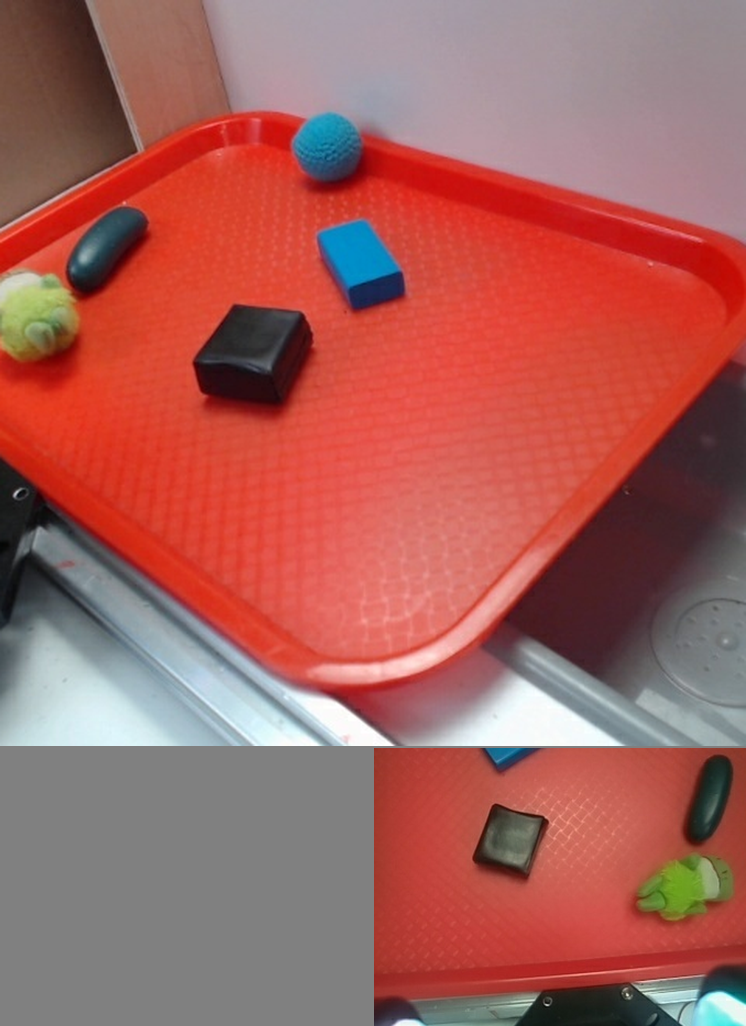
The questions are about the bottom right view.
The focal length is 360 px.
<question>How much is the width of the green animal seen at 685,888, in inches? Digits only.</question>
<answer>1.7</answer>
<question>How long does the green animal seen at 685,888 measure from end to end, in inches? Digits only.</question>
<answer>2.9</answer>
